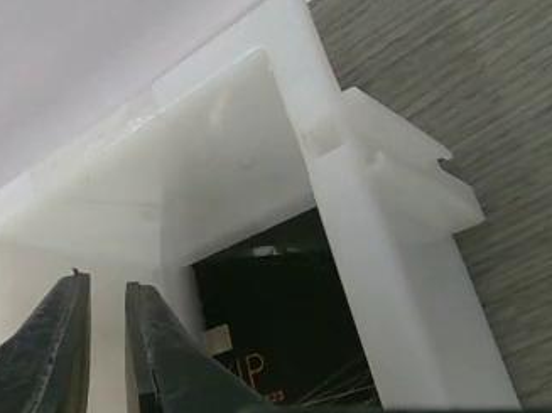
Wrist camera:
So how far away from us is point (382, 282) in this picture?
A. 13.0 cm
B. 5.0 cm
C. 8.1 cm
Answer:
A.
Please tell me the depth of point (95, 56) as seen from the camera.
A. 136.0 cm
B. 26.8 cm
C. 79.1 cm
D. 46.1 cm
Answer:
B.
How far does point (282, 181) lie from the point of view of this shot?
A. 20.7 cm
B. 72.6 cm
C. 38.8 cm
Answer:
A.
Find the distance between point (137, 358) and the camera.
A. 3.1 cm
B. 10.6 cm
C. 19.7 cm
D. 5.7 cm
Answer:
B.
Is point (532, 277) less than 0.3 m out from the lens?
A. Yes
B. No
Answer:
A.
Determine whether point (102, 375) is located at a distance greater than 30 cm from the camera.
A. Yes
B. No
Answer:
B.
